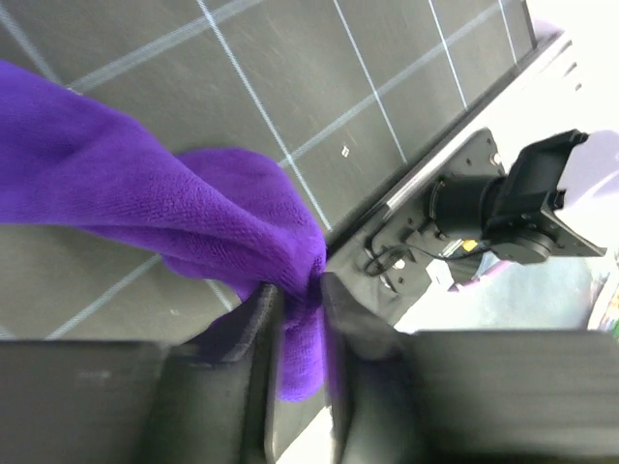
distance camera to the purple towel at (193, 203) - 14.7 centimeters
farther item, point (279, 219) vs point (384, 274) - point (384, 274)
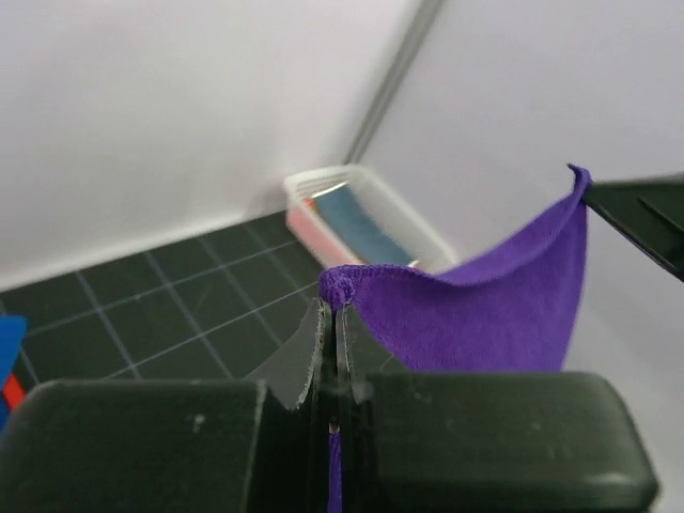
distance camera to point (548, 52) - 69.4 centimeters
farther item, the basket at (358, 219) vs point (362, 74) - the basket at (358, 219)
